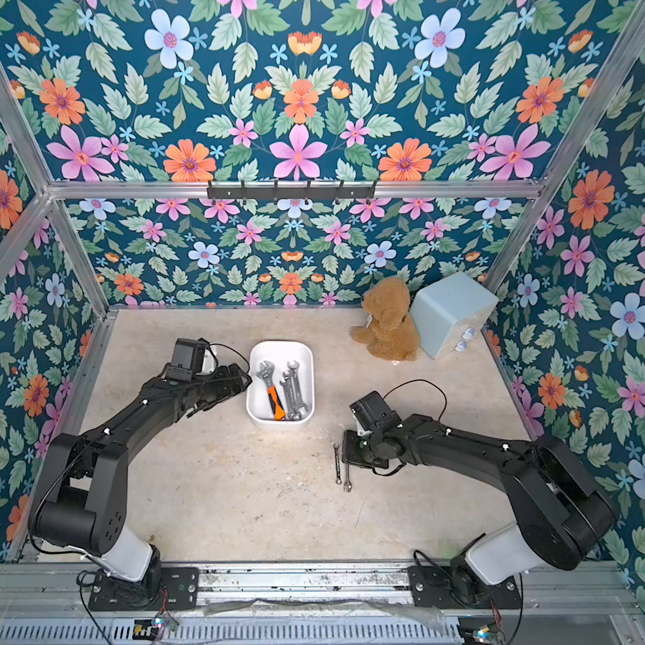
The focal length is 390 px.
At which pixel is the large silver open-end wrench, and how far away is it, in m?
(299, 408), 0.985 m
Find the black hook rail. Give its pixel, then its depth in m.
(274, 192), 0.940 m
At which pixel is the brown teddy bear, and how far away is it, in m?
(390, 332), 1.041 m
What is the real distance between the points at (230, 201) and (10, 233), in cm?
49.5
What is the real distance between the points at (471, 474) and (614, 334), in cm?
51.1
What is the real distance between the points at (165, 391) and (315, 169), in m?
0.630
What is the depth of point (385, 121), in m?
0.847
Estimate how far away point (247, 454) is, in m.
0.931
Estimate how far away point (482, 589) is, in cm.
64.1
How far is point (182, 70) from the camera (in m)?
0.771
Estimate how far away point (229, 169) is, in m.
0.929
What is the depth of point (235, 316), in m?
1.215
